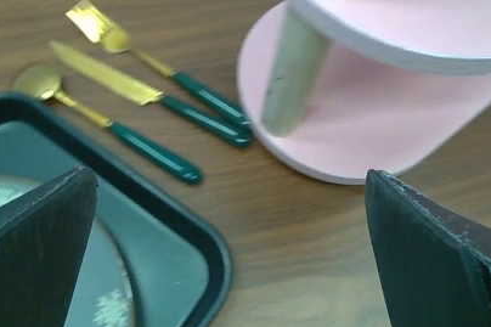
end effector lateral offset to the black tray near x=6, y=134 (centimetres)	left 18.5
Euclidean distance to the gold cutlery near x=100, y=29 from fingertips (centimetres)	31.5
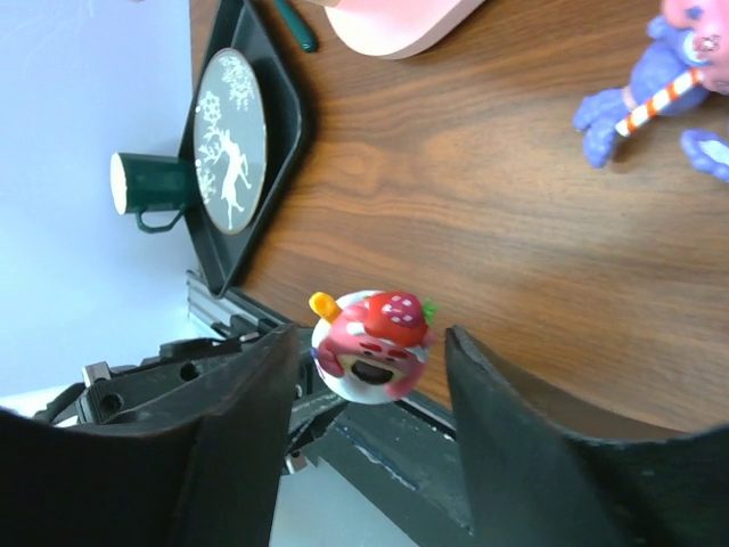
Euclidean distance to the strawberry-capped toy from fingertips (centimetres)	2.0
